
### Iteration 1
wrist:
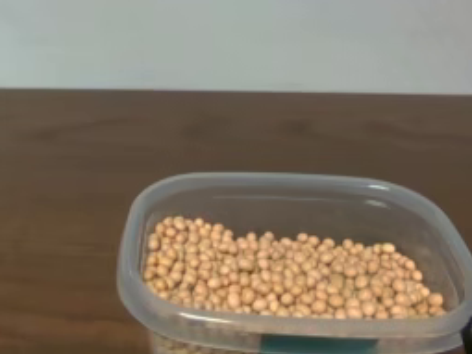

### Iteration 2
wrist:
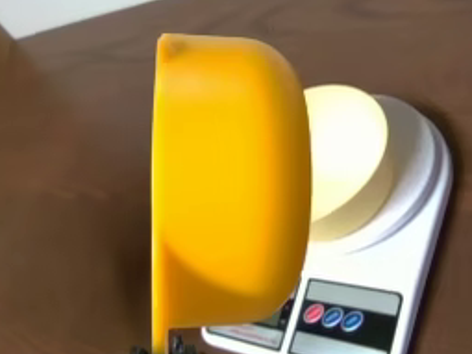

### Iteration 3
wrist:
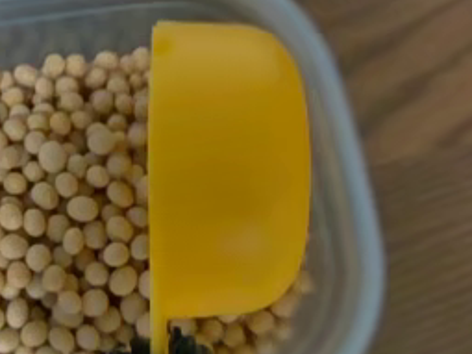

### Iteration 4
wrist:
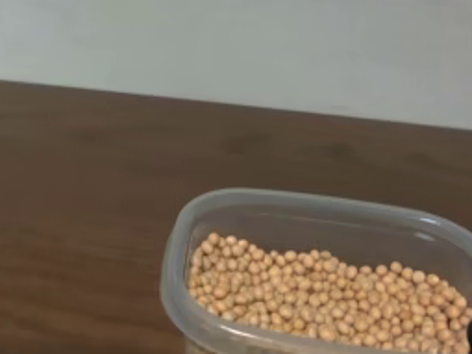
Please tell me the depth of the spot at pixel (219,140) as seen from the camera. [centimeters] 55.4 centimeters
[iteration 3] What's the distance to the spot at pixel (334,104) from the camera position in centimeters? 15.0 centimeters
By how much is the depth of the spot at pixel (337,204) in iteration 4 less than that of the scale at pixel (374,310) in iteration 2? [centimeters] 6.3 centimeters
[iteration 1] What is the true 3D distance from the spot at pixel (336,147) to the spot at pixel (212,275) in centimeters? 26.7 centimeters
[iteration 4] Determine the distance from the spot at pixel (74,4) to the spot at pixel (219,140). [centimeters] 19.6 centimeters
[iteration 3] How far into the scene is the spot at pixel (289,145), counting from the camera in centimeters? 10.2 centimeters
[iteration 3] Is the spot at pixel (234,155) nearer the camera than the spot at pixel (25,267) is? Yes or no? yes
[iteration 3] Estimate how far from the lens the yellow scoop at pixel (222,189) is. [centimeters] 9.8 centimeters
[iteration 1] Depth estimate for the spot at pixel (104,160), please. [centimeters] 48.6 centimeters
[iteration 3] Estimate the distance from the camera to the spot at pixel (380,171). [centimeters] 23.6 centimeters
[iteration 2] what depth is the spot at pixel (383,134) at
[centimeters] 39.8 centimeters
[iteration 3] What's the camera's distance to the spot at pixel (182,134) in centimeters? 9.6 centimeters
